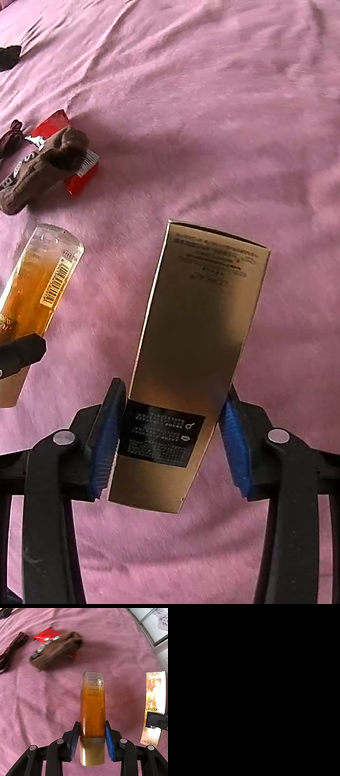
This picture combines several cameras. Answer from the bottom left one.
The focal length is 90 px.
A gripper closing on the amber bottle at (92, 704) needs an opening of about 3.0 cm.
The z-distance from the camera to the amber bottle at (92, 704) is 10.6 cm.
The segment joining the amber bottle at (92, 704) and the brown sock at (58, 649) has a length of 9.6 cm.
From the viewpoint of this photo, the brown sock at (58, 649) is 11.5 cm away.
